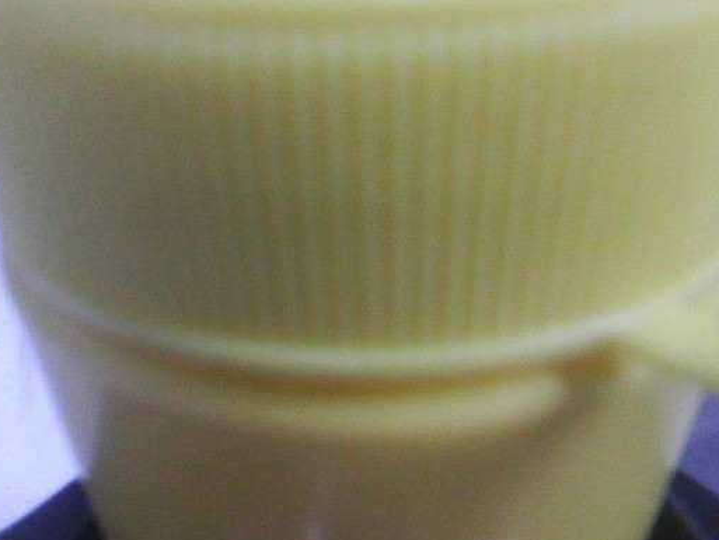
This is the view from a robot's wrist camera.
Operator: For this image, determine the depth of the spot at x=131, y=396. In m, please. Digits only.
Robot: 0.063
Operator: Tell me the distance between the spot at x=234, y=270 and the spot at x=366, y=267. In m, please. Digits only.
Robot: 0.013
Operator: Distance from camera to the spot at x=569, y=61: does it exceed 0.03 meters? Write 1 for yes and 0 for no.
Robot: 1
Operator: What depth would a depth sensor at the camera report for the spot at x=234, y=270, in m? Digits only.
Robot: 0.066
